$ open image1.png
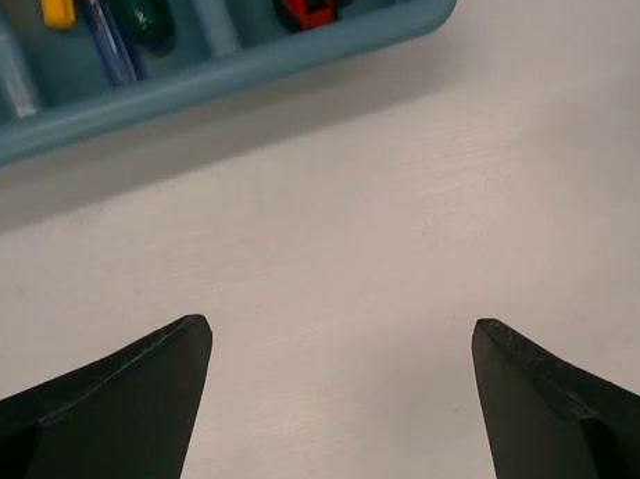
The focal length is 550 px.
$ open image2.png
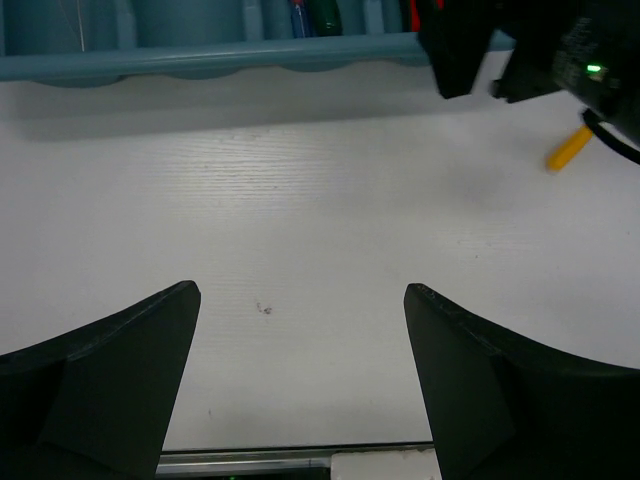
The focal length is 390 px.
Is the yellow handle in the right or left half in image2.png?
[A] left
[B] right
[B] right
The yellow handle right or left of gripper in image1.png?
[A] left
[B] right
[A] left
